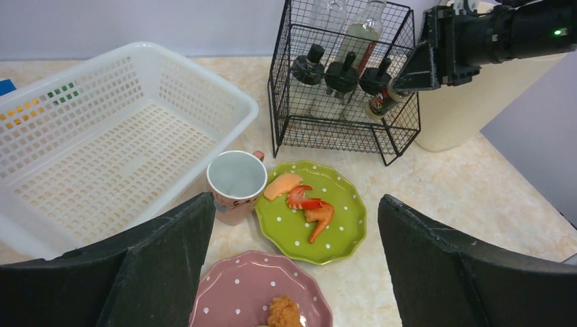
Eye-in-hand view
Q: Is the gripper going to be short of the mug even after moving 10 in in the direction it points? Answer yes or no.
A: no
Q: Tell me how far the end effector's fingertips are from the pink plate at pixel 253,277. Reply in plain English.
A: Close to 11.9 in.
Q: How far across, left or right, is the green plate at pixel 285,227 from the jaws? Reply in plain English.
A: 0.5 in left, roughly.
